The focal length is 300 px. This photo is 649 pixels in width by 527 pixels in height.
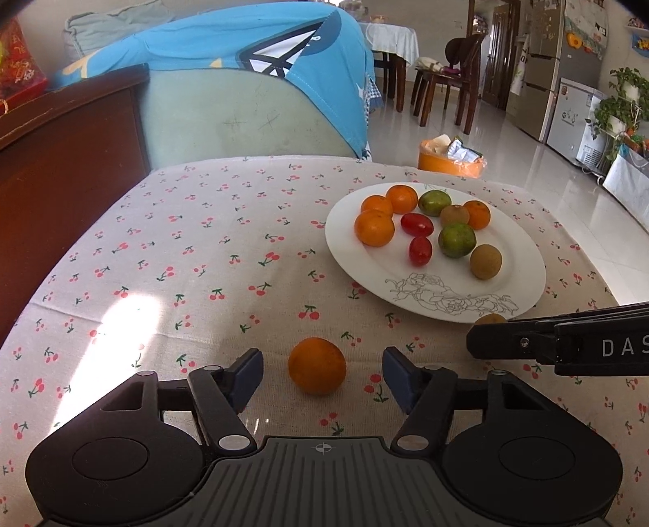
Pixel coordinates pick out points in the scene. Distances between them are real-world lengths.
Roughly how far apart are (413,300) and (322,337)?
0.065 m

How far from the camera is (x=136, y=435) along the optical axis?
0.173 feet

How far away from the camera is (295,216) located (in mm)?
301

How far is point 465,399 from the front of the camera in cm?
8.1

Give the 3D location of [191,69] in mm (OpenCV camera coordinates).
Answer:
(-177, -264, 322)

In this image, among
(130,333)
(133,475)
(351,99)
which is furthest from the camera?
(351,99)

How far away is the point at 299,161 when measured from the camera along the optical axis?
1.293ft

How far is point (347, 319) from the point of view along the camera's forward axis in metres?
0.200

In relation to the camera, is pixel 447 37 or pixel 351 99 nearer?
pixel 351 99

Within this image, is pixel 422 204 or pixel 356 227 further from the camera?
pixel 422 204

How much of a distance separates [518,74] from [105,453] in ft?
12.882

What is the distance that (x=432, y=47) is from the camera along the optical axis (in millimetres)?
3348

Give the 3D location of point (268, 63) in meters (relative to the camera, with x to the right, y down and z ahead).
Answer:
(-0.069, -0.250, 0.316)

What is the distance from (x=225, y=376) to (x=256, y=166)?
0.346 metres

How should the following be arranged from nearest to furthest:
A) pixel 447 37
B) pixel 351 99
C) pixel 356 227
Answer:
1. pixel 356 227
2. pixel 351 99
3. pixel 447 37

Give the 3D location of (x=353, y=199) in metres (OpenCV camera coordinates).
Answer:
(0.029, -0.065, 0.303)

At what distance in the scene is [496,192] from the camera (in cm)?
37.1

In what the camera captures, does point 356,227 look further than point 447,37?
No

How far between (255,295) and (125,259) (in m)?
0.138

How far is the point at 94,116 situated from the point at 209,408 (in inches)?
14.91

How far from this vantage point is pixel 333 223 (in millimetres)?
266

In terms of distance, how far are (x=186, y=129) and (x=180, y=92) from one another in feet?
0.186

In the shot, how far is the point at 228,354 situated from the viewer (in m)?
0.175
